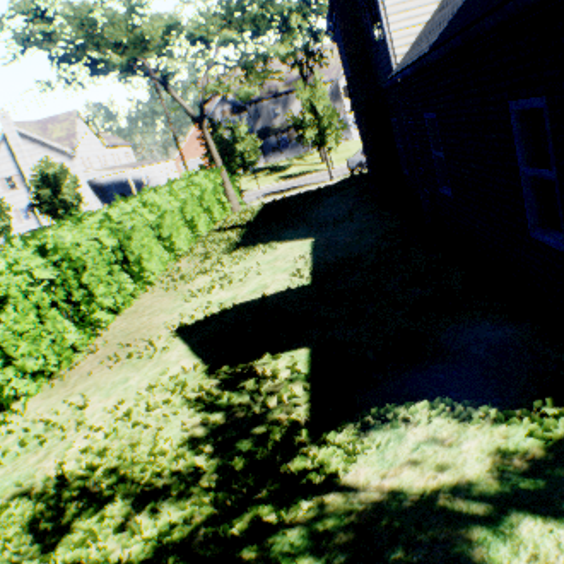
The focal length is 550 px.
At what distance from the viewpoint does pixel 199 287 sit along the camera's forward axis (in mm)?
14464

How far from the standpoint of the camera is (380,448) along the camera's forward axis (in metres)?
4.81

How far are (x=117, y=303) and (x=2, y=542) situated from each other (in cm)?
886

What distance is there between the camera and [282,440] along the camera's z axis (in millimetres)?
5694

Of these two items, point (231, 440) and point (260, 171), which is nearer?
point (231, 440)

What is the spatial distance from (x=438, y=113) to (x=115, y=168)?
6490 centimetres

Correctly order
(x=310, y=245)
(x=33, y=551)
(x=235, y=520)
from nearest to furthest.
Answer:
(x=235, y=520) < (x=33, y=551) < (x=310, y=245)

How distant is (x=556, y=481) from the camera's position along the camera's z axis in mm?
3381

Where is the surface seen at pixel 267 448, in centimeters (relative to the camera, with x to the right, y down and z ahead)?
(-11, 173, 565)

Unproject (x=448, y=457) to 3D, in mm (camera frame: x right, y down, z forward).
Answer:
(1342, 1402, 4147)

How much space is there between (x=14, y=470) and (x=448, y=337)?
225 inches

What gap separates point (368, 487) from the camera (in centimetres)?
425

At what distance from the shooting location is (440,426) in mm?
4736

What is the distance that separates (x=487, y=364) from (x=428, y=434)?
1436mm

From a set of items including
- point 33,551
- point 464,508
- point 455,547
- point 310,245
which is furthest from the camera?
point 310,245

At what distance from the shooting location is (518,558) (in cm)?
285

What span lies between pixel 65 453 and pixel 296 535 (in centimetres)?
424

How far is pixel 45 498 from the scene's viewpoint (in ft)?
20.6

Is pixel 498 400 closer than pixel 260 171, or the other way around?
pixel 498 400

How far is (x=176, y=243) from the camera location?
2070 centimetres

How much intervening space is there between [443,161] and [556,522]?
9049 mm

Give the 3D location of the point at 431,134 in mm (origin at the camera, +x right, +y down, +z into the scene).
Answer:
(3052, -2954, 10783)

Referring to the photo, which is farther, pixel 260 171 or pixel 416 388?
pixel 260 171
